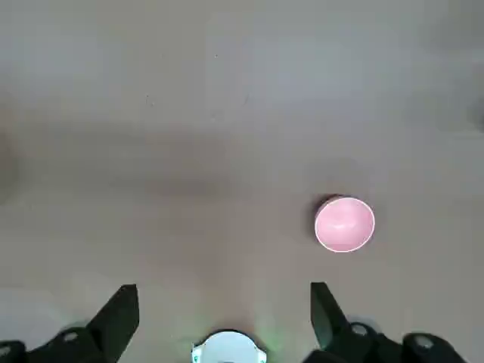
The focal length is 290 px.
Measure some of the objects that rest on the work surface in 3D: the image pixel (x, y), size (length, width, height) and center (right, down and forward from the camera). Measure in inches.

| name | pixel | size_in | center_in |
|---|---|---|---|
| pink bowl | [342, 224] | [4.7, 4.6, 1.0] | [8.6, 3.6, 24.7] |

